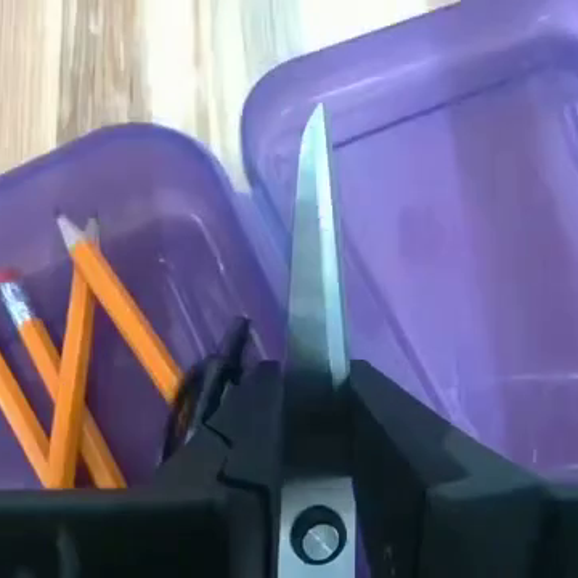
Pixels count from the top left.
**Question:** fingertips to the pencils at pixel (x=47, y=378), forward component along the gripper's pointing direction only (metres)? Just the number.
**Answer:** 0.036

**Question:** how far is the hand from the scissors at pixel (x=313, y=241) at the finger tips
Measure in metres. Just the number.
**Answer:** 0.032

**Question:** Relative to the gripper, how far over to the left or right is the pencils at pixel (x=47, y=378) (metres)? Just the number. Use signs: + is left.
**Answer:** 0.071

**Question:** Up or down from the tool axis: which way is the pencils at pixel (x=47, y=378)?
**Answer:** down

